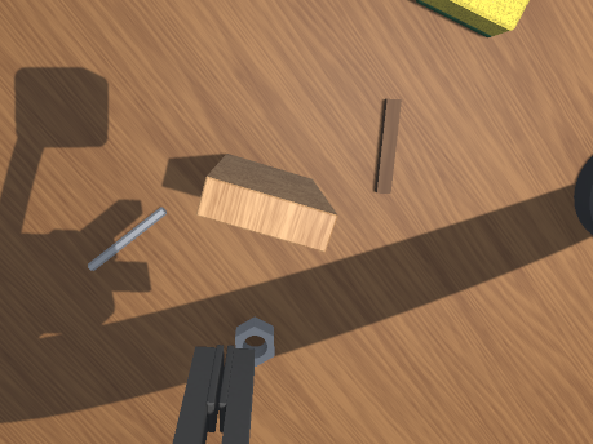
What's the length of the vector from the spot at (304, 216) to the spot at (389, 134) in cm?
14.2
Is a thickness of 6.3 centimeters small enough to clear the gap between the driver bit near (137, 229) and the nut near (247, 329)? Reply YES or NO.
YES
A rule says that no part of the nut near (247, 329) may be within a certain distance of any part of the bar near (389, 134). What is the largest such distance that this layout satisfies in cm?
14.4
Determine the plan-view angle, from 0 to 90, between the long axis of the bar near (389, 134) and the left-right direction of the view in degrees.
86
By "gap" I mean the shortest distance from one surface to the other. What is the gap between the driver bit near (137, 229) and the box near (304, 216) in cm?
5.1
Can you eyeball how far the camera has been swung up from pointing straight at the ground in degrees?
16
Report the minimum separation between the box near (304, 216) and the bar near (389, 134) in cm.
5.2
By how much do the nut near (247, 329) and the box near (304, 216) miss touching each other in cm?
10.7
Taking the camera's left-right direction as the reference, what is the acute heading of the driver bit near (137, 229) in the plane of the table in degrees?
37
